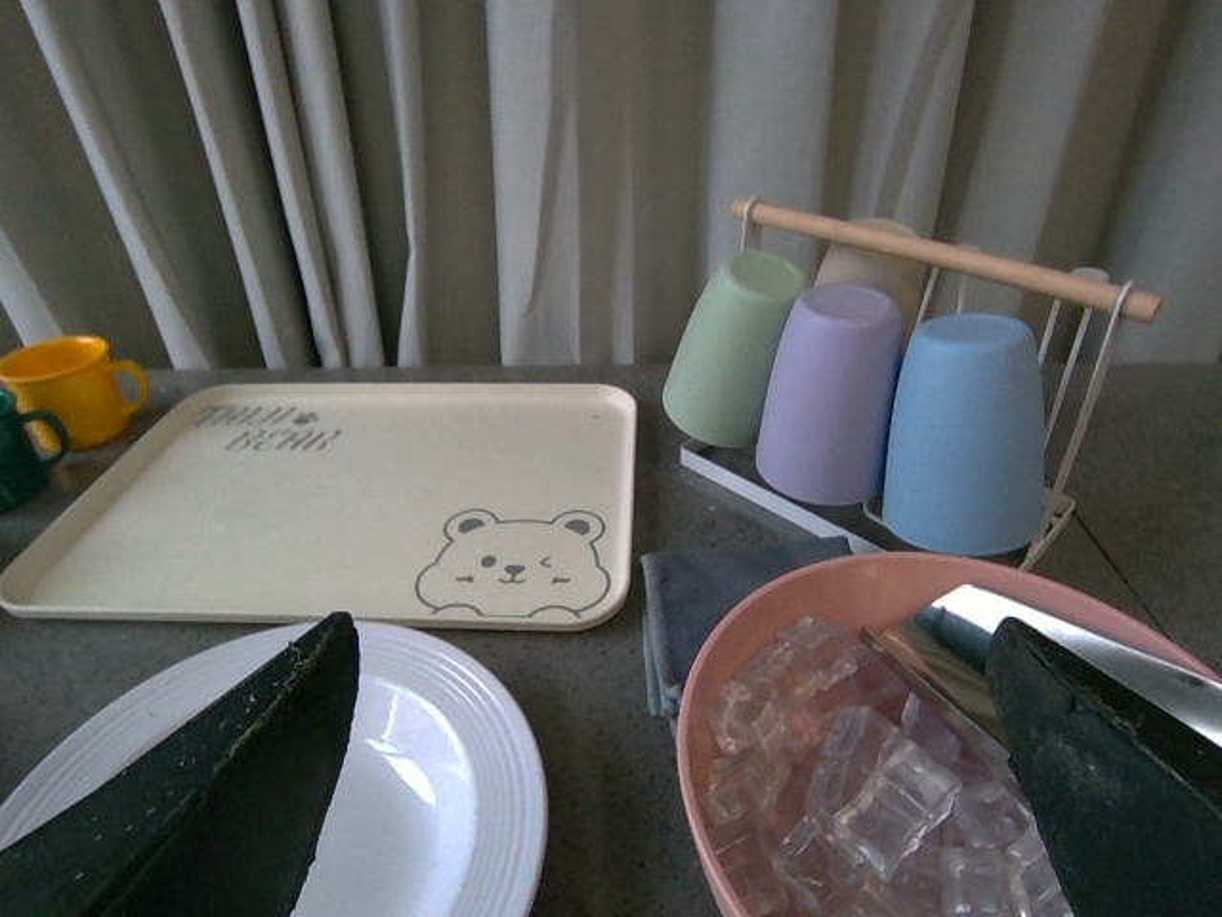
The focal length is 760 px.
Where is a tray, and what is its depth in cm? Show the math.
Position in the image: (468, 505)
Opposite edges: (82, 496), (630, 508)
Size in the image = sqrt((630 - 82)**2 + (508 - 496)**2) = 548 px
Actual size ~ 38.1 cm
Depth = focal length * actual size / size in the image = 760 * 38.1 / 548 = 52.8 cm
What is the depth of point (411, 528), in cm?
49.8
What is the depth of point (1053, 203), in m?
0.595
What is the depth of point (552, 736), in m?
0.363
